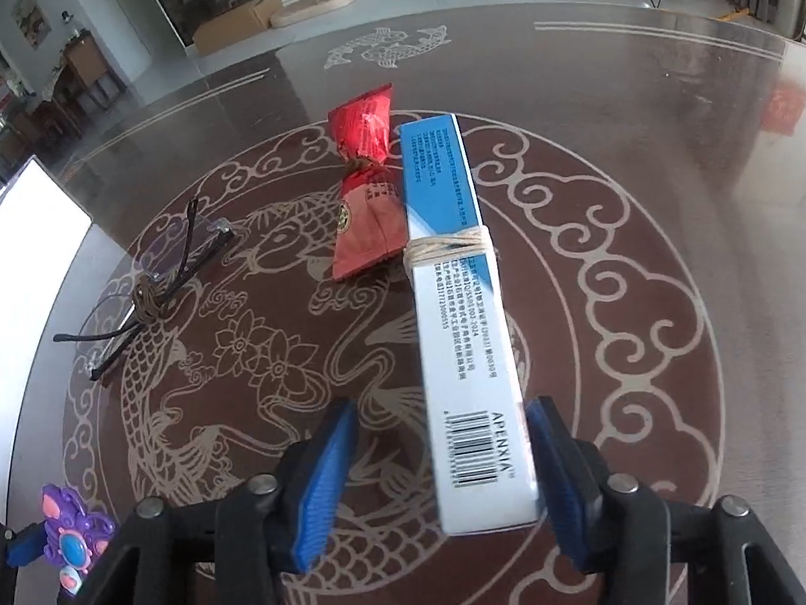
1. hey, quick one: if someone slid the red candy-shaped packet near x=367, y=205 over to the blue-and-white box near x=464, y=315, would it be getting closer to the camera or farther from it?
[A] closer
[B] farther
A
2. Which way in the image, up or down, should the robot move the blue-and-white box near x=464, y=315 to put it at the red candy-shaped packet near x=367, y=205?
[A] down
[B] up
B
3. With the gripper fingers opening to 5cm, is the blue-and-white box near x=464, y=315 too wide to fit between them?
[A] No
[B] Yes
A
